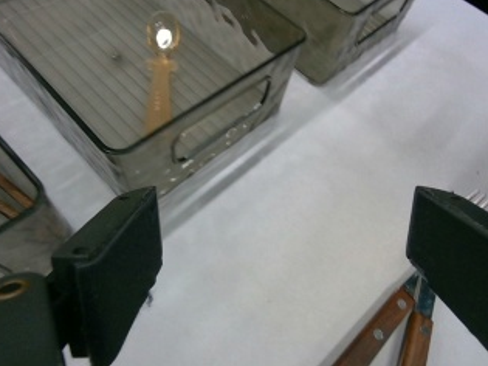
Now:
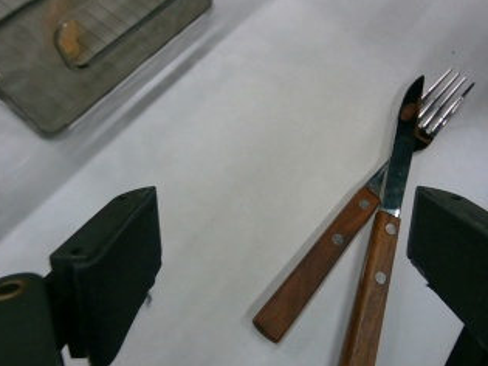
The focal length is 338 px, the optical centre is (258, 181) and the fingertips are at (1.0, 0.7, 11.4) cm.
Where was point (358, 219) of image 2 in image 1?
[396, 317]
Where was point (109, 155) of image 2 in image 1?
[184, 233]
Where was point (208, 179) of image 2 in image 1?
[267, 264]
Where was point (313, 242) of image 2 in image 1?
[355, 334]
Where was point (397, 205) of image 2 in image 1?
[429, 310]
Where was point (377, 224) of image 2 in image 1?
[411, 324]
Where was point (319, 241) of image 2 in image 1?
[362, 334]
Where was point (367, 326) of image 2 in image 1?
out of view
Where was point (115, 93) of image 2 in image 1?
[194, 177]
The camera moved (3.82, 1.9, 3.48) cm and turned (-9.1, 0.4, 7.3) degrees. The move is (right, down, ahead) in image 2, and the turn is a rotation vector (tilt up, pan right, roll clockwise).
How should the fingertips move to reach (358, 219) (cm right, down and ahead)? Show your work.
Same point in image 1: (396, 317)
Lens distortion: small
Corrected for the turn = (396, 317) rotated by (9.1, -0.4, -7.3) degrees = (399, 241)
Parallax in x = 399 - 358 = 41 px
Pixels from centre = 399 - 258 = 141 px
Depth = (focal length · move right - pixels from centre · move ahead) / parallax = (338 · 3.82 - 141 · 3.48) / 41 = (1291.16 - 490.68) / 41 = 800.48 / 41 = 19.5 cm
Right of the camera = (x - centre x) · depth / focal length = (358 - 258) · 19.5 / 338 = 5.8 cm
Down from the camera = (y - centre y) · depth / focal length = (219 - 181) · 19.5 / 338 = 2.2 cm
From the fingertips = (right, down, depth) - fingertips = (5.8, 2.2, 19.5) - (1.0, 0.7, 11.4) = (4.8, 1.5, 8.1) cm
Would closing now pinch that exact spot? no
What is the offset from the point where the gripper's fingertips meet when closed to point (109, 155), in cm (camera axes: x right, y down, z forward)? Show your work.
Same point in image 1: (184, 233)
Lens distortion: small
Corrected for the turn = (184, 233) rotated by (9.1, -0.4, -7.3) degrees = (186, 188)
Parallax in x = 186 - 109 = 77 px
Pixels from centre = 186 - 258 = -72 px
Depth = (focal length · move right - pixels from centre · move ahead) / parallax = (338 · 3.82 - (-72) · 3.48) / 77 = (1291.16 - (-250.56)) / 77 = 1541.72 / 77 = 20.0 cm
Right of the camera = (x - centre x) · depth / focal length = (109 - 258) · 20.0 / 338 = -8.8 cm
Down from the camera = (y - centre y) · depth / focal length = (155 - 181) · 20.0 / 338 = -1.5 cm
From the fingertips = (right, down, depth) - fingertips = (-8.8, -1.5, 20.0) - (1.0, 0.7, 11.4) = (-9.8, -2.2, 8.6) cm
Would closing now pinch that exact spot? no
